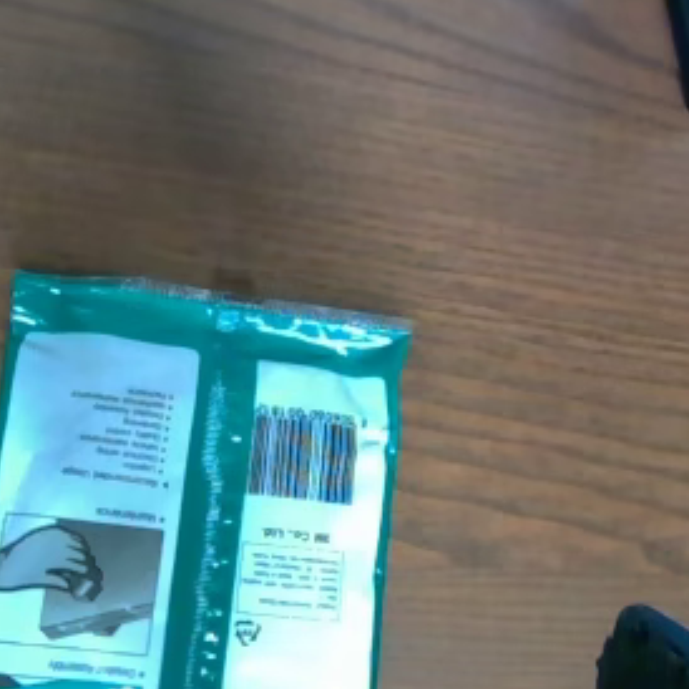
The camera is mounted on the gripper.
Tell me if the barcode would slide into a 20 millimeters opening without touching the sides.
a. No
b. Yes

a. No

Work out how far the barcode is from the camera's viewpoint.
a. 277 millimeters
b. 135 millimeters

a. 277 millimeters

